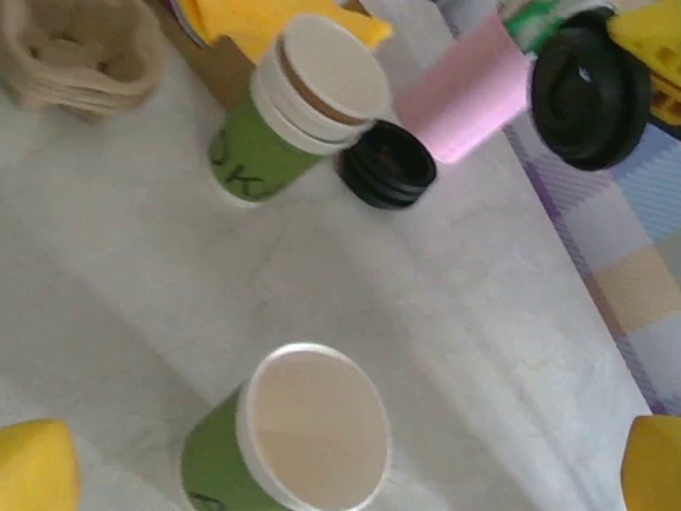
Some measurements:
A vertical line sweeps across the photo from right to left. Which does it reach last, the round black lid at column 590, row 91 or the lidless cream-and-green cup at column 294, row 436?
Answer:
the lidless cream-and-green cup
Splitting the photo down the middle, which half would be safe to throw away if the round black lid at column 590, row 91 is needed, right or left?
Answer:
left
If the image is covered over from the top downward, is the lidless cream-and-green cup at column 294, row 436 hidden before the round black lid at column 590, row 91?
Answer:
no
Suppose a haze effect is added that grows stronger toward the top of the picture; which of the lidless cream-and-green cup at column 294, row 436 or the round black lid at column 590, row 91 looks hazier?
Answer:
the round black lid
